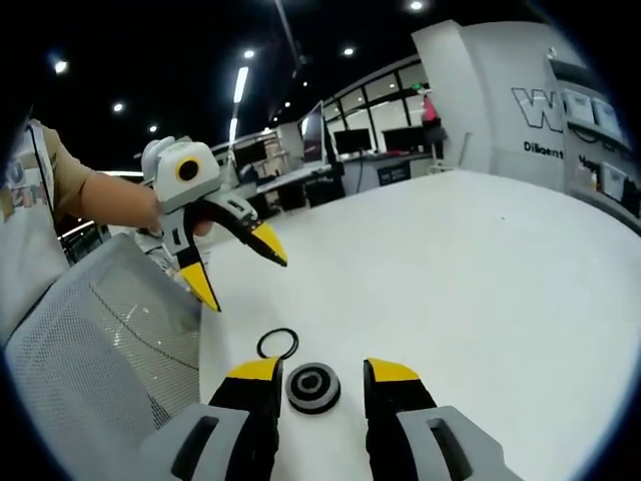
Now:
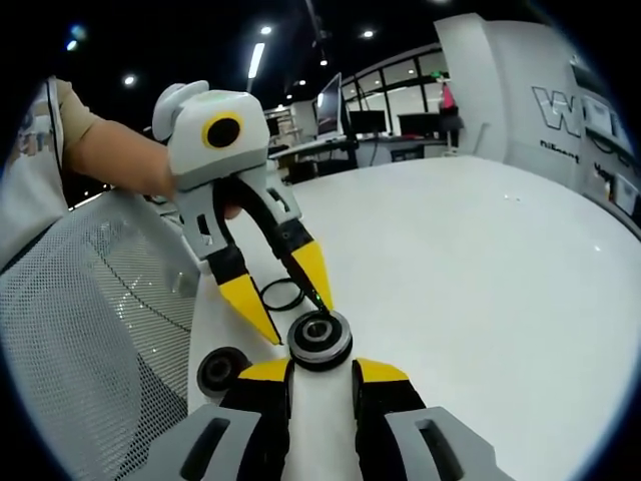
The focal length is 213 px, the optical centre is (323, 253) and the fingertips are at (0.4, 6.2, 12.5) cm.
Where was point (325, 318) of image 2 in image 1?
[316, 371]
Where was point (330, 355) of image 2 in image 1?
[322, 402]
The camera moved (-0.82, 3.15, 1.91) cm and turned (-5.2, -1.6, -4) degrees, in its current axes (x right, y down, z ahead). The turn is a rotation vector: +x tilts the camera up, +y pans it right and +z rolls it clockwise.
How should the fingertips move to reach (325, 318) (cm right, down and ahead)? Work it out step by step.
Match in image 1: (316, 371)
Lens distortion: too large to triangulate
Estimated depth ≈ 13.5 cm
Right of the camera = (x - centre x) * depth / focal length = (325 - 323) * 13.5 / 213 = 0.1 cm
Down from the camera = (y - centre y) * depth / focal length = (318 - 253) * 13.5 / 213 = 4.1 cm
From the fingertips = (right, down, depth) - fingertips = (0.1, 4.1, 13.5) - (0.4, 6.2, 12.5) = (-0.3, -2.1, 1.0) cm
Is that point where the fingertips would close? no
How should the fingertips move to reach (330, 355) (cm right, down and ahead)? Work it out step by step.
Match in image 1: (322, 402)
Lens distortion: too large to triangulate
Estimated depth ≈ 11.6 cm
Right of the camera ≈ 0.4 cm
Down from the camera ≈ 6.0 cm
From the fingertips = (right, down, depth) - fingertips = (0.4, 6.0, 11.6) - (0.4, 6.2, 12.5) = (0.0, -0.2, -0.9) cm
Is that point where the fingertips would close? yes
